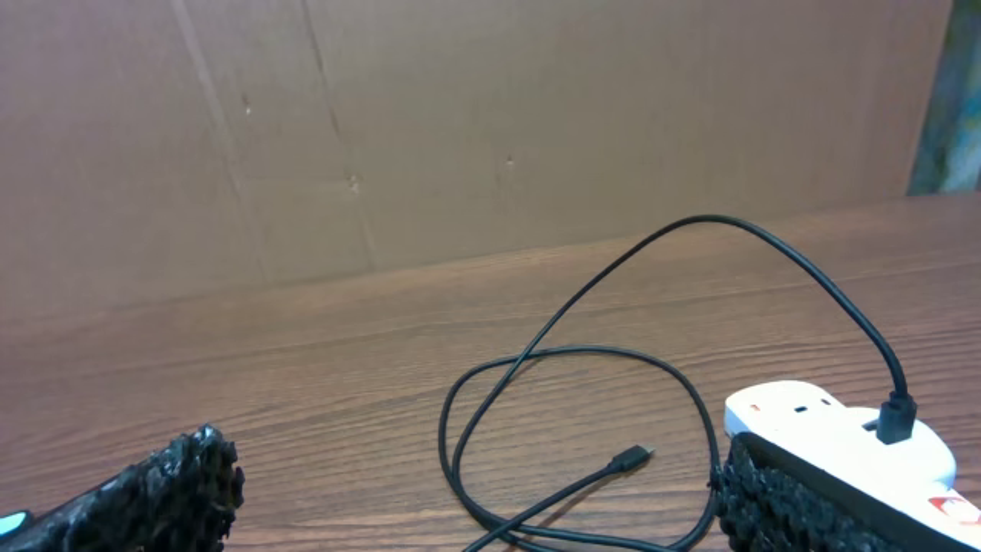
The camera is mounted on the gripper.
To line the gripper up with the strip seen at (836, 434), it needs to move seventeen centimetres to the right.
